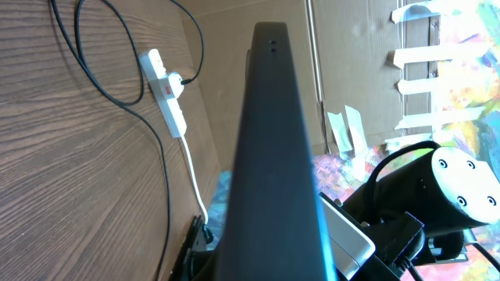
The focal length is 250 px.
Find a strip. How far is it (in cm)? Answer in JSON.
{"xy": [445, 117], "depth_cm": 97.9}
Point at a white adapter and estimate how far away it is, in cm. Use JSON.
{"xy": [167, 88], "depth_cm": 54.0}
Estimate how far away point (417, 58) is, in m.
0.905
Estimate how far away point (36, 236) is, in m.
0.247
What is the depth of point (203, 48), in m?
0.921
